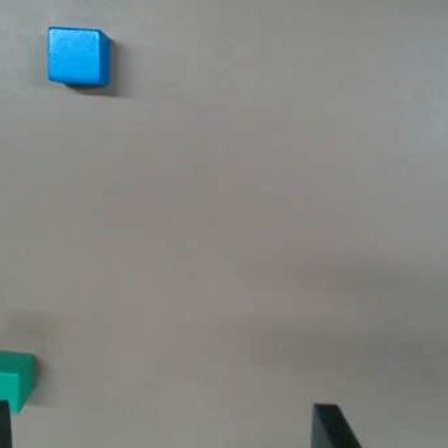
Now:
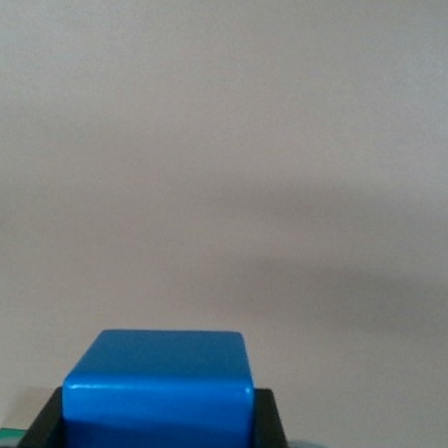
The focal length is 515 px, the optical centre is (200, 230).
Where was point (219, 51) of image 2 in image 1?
[176, 8]
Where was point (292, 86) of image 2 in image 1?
[238, 37]
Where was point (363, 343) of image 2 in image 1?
[314, 270]
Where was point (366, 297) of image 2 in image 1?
[314, 226]
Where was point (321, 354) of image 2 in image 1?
[276, 280]
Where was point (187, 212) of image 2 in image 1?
[153, 148]
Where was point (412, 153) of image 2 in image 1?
[346, 93]
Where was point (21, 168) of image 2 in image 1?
[13, 112]
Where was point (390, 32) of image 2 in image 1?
out of view
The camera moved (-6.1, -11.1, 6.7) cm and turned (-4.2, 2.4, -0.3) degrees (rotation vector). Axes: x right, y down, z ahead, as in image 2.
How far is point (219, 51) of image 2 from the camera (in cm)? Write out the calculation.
Same point in image 1: (176, 8)
Lens distortion: small
With the camera's turn undone = (176, 8) rotated by (4.2, -2.4, 0.3) degrees = (154, -39)
Shift in y = -39 - 51 = -90 px
Pixels from centre = -39 - 230 = -269 px
Depth = (focal length * move down - pixels from centre * move ahead) / shift = (515 * (-11.1) - (-269) * 6.7) / (-90) = (-5716.5 - (-1802.3)) / (-90) = -3914.2 / (-90) = 43.5 cm
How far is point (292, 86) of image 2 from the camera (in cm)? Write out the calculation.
Same point in image 1: (238, 37)
Lens distortion: small
With the camera's turn undone = (238, 37) rotated by (4.2, -2.4, 0.3) degrees = (218, -7)
Shift in y = -7 - 86 = -93 px
Pixels from centre = -7 - 230 = -237 px
Depth = (focal length * move down - pixels from centre * move ahead) / shift = (515 * (-11.1) - (-237) * 6.7) / (-93) = (-5716.5 - (-1587.9)) / (-93) = -4128.6 / (-93) = 44.4 cm
